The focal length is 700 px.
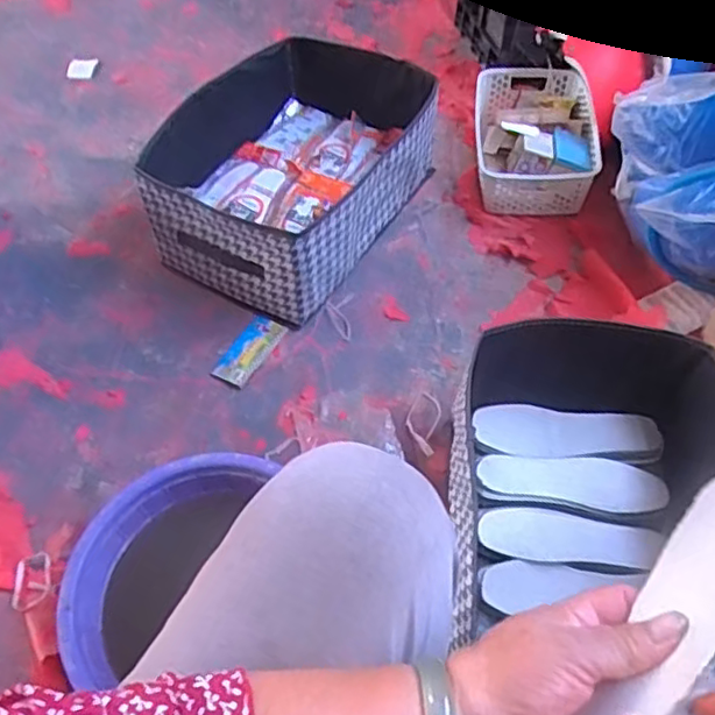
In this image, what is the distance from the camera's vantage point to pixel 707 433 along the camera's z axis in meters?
0.782

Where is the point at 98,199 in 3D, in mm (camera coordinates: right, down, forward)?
(-453, -276, 1215)

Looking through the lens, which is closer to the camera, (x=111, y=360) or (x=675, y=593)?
(x=675, y=593)

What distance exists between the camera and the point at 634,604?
349mm

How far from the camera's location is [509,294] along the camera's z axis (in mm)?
1086

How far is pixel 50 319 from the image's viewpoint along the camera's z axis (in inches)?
41.43

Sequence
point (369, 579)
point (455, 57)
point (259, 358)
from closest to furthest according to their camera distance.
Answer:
point (369, 579)
point (259, 358)
point (455, 57)

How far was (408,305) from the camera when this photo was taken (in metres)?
1.071

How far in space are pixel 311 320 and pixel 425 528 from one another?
2.242ft

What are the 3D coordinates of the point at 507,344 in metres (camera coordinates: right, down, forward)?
(0.180, -0.016, 0.835)

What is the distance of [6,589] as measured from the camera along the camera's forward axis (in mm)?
831

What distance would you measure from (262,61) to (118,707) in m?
1.091

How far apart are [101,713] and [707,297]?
3.393 ft

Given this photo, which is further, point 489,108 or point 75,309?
point 489,108

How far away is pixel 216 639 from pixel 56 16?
165.8 centimetres

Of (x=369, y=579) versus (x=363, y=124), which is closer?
(x=369, y=579)

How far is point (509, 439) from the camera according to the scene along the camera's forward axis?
34.95 inches

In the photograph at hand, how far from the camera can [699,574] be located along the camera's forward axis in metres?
0.333

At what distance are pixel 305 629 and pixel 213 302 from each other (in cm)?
78.2

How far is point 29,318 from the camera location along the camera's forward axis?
1.053 meters

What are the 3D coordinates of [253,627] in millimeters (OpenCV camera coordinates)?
(-52, 134, 346)

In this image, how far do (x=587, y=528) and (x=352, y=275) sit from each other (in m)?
0.506

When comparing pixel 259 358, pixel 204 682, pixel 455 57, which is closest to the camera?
pixel 204 682
